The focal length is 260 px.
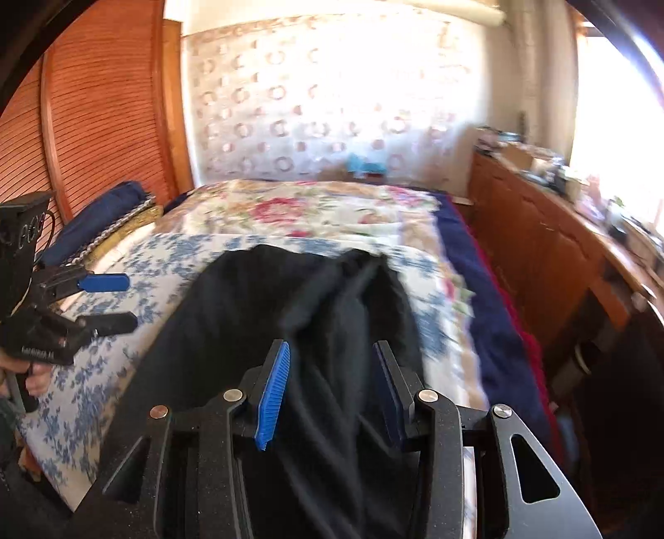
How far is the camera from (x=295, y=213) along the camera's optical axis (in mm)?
971

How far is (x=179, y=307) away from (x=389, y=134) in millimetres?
1823

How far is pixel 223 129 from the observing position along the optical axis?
166.0 centimetres

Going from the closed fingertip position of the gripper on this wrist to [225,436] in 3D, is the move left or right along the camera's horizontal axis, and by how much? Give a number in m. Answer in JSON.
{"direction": "left", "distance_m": 0.027}

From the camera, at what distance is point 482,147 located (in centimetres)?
144.1

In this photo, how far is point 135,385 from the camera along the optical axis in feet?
0.489

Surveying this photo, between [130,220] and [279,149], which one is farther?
[279,149]

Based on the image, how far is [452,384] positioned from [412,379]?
0.118m

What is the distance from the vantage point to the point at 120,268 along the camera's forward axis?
280 millimetres

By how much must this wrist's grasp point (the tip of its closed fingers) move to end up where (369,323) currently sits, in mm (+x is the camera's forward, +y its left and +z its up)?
(66, -27, 5)

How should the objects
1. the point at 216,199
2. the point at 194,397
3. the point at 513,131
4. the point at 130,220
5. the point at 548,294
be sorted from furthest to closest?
the point at 513,131 → the point at 216,199 → the point at 548,294 → the point at 130,220 → the point at 194,397

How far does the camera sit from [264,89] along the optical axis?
1456 millimetres

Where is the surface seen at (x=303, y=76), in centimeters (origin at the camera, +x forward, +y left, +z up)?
(138.4, 20.3, 144.2)

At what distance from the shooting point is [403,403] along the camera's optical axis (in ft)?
0.218

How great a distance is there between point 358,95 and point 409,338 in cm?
183.8

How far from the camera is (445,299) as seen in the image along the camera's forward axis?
0.246 m

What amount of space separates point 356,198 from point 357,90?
3.328 feet

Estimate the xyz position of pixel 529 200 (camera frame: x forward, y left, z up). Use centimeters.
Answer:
(96.6, -98.5, 40.6)

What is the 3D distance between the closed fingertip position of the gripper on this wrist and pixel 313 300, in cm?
7.2

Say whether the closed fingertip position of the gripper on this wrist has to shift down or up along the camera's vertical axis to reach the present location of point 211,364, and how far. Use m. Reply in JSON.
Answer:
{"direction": "down", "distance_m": 0.027}

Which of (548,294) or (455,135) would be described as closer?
(548,294)

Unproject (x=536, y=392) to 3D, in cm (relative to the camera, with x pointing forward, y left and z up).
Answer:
(36.1, -41.0, -22.1)

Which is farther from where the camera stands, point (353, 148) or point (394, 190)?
point (353, 148)

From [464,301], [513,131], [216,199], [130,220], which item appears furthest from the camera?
[513,131]

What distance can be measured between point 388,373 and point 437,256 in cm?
73.8

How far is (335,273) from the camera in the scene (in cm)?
23.2

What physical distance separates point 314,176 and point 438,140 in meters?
0.979
